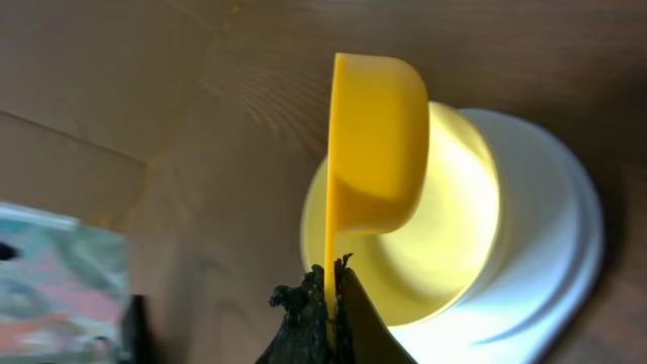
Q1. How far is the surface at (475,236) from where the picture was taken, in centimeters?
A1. 16.9 cm.

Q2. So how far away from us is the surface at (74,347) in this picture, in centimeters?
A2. 95.2 cm.

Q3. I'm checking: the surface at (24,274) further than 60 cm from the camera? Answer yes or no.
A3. Yes.

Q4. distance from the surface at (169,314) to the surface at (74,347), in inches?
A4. 28.7 in.

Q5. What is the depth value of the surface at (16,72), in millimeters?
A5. 659 mm.

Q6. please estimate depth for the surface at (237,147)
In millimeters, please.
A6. 528 mm.

